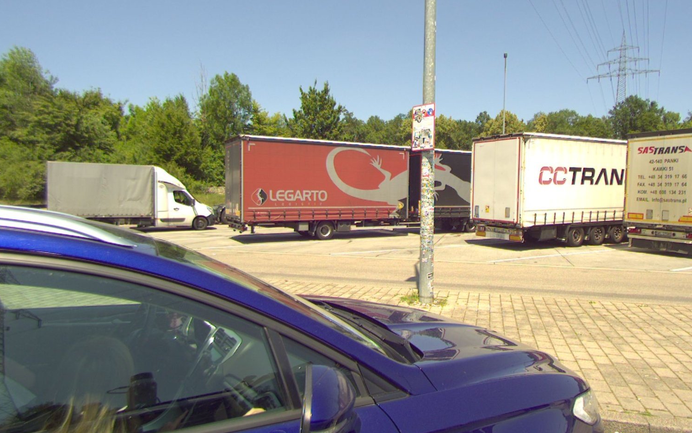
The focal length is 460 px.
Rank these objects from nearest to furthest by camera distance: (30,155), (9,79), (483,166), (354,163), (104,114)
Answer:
(483,166)
(354,163)
(30,155)
(9,79)
(104,114)

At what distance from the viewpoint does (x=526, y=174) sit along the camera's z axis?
15716 mm

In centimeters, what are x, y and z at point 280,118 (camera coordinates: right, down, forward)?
(-662, -954, 4642)

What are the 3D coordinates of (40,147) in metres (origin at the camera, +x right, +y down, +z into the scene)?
(-23.59, -5.15, 36.40)

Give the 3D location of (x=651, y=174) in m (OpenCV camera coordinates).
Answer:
(10.37, -1.36, 14.94)

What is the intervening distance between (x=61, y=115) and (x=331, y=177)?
94.6 feet

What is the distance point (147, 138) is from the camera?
3957 cm

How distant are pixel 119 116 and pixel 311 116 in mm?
18267

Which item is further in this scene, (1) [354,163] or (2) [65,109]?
(2) [65,109]

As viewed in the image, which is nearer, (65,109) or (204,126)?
(65,109)

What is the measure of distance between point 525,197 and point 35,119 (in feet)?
128

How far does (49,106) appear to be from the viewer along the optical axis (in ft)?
120

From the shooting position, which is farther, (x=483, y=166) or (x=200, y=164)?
(x=200, y=164)

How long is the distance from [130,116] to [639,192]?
43.2m

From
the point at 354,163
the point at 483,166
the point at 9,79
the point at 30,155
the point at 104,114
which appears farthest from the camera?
the point at 104,114

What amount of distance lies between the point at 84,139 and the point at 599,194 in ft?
126

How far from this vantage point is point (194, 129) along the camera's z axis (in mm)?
37374

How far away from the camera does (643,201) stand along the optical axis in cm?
1526

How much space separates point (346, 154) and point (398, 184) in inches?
117

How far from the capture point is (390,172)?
20608 millimetres

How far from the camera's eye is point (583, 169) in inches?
675

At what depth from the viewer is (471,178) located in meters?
17.5

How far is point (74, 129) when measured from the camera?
37.3 m
